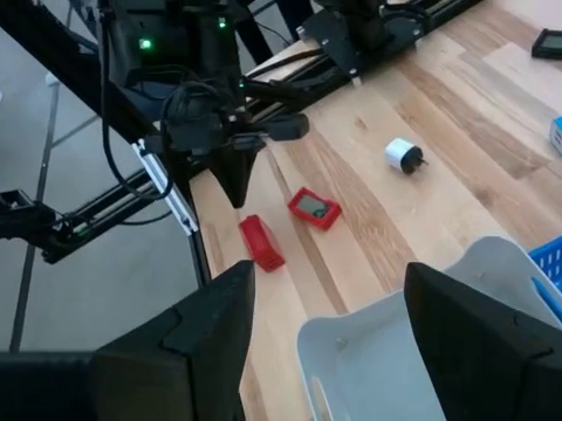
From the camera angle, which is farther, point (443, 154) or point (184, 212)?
point (184, 212)

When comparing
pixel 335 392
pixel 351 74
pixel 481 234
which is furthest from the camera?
pixel 351 74

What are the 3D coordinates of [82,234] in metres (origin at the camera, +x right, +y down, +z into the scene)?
(-0.336, 0.041, 0.653)

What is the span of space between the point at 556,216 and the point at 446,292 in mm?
357

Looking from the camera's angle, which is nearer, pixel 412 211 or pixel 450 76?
pixel 412 211

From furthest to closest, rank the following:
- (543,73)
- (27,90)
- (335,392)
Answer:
(27,90), (543,73), (335,392)

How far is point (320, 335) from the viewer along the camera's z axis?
0.35 m

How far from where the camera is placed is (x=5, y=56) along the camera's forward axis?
4.83 m

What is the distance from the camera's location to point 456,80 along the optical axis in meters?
0.50

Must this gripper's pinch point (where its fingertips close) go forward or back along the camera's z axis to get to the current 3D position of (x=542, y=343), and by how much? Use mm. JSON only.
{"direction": "back", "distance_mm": 49}

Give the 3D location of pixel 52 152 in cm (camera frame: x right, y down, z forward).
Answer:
(-181.8, -46.0, 306.6)

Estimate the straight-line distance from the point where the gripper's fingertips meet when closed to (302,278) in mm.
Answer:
337

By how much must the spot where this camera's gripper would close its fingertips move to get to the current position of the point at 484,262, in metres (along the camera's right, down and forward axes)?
(0.165, 0.027, 0.219)

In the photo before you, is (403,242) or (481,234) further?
(403,242)

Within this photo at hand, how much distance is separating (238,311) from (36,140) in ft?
12.80

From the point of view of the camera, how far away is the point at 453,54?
52.7 cm

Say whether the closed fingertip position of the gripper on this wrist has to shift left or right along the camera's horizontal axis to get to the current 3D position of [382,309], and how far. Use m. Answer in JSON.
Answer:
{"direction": "right", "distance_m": 0.079}

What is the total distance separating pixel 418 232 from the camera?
1.341ft

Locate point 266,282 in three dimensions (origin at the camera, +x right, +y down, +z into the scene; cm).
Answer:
(-1.7, 8.7, 45.9)

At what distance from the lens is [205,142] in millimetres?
362

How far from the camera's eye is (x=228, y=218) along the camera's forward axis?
547mm

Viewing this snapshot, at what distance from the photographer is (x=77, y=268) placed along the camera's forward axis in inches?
86.82

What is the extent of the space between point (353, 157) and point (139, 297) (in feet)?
5.41

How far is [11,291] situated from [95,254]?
26.27 inches

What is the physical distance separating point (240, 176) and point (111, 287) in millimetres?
1829

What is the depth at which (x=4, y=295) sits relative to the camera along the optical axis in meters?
2.38

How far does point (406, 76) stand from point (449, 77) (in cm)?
6.0
